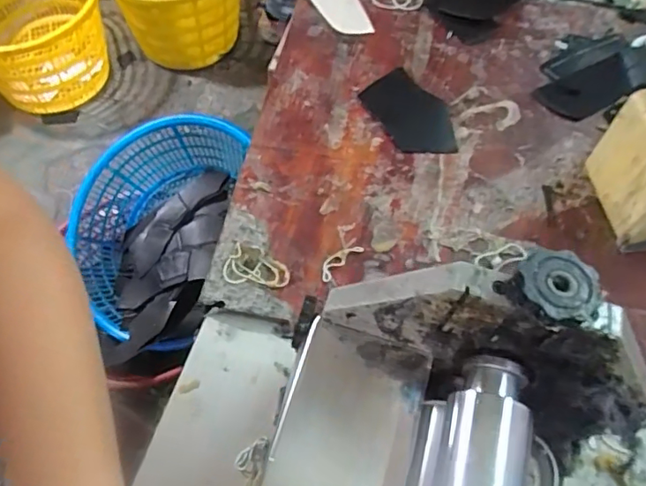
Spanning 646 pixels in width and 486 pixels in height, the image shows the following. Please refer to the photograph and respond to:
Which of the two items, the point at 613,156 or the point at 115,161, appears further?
the point at 115,161

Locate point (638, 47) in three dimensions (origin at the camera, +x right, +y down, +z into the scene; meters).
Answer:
(0.428, -0.265, 0.757)

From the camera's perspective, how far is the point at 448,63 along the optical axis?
73.6 cm

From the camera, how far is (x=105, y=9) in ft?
6.858

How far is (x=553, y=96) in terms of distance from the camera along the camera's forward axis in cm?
70.5

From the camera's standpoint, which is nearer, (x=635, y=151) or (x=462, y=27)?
(x=635, y=151)

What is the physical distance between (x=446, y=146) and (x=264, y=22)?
5.258 ft

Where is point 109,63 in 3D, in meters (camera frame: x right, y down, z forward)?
(-0.791, -0.665, 1.936)

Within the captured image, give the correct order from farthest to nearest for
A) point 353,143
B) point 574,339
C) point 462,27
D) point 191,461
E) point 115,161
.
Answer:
1. point 115,161
2. point 462,27
3. point 353,143
4. point 191,461
5. point 574,339

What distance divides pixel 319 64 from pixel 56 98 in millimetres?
1429

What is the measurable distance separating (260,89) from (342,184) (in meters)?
1.359

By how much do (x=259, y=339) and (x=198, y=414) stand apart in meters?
0.097

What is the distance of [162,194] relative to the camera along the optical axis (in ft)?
4.682

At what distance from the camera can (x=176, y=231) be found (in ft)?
4.307

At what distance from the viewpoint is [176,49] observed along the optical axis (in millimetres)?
1916

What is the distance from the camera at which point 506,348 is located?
1.063 ft

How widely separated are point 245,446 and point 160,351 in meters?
0.754

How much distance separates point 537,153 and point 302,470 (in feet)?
1.617

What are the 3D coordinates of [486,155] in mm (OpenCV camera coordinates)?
(197, -105, 655)

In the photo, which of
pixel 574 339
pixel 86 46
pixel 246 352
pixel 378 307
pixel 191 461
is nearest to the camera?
pixel 574 339

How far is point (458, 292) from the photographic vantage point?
0.972 ft

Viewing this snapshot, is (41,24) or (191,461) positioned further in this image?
(41,24)

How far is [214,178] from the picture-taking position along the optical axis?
1392 millimetres
